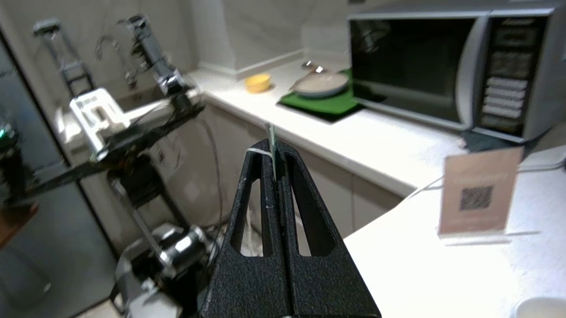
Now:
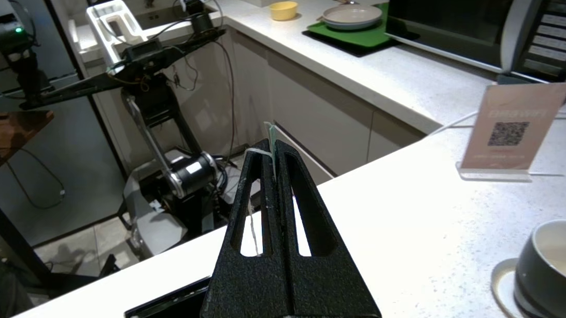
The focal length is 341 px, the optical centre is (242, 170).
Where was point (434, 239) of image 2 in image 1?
[422, 317]
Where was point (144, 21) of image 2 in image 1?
[127, 104]
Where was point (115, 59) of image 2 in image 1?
[99, 146]
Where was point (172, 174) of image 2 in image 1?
[162, 253]
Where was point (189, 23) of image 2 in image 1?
[170, 103]
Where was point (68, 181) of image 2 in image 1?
[57, 269]
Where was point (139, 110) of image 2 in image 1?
[125, 191]
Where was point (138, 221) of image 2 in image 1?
[130, 305]
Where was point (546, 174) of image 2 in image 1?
[523, 232]
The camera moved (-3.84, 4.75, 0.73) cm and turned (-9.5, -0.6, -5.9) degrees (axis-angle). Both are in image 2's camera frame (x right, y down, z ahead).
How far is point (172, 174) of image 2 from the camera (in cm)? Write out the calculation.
Same point in image 1: (162, 253)
Lens distortion: small
With the camera's turn undone = (162, 253) rotated by (9.5, 0.6, 5.9) degrees = (163, 187)
Shift in y = 187 − 174 = 13 px
Pixels from centre = 187 − 170 = 17 px
Depth = (focal length × move down − pixels from centre × move ahead) ÷ shift = (341 × 4.75 − 17 × 0.73) ÷ 13 = (1619.75 − 12.41) ÷ 13 = 1607.34 ÷ 13 = 123.6 cm
